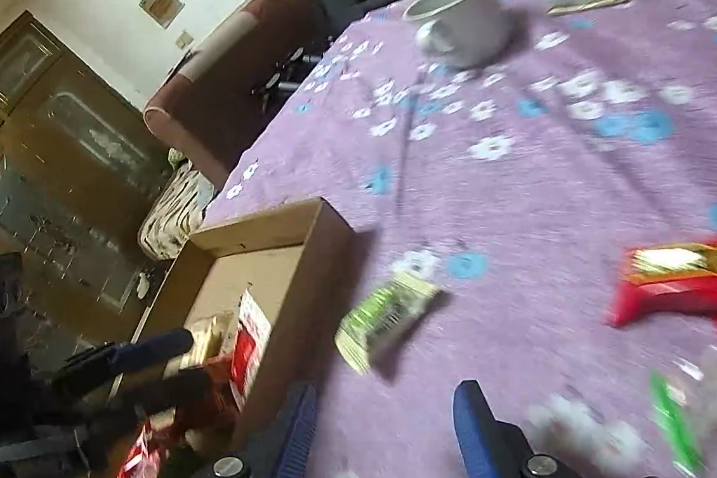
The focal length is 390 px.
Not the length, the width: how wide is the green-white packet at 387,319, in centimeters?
2.6cm.
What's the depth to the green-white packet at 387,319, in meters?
0.188m.
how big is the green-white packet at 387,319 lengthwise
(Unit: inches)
2.2in.
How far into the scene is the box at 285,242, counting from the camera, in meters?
0.295m.
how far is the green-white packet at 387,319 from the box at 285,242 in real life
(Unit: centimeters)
14.2cm.
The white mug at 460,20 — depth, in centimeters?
25.1cm.
